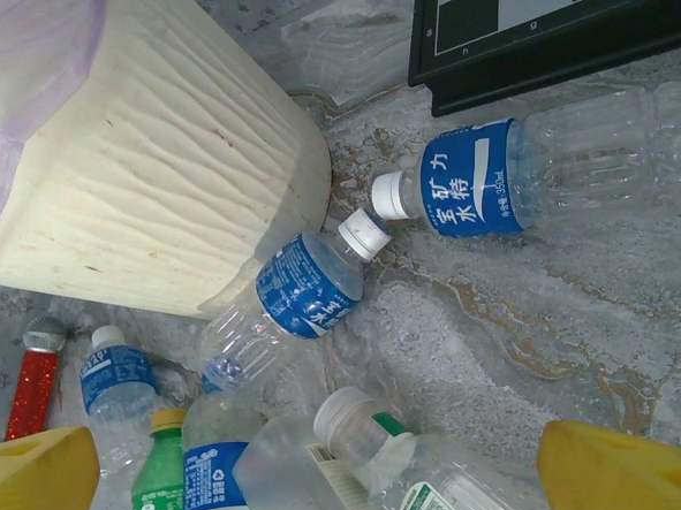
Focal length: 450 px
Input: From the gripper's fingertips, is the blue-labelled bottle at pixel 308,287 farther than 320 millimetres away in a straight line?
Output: nope
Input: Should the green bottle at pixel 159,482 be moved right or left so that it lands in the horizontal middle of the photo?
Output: right
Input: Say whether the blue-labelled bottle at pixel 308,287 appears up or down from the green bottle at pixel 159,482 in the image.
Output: up
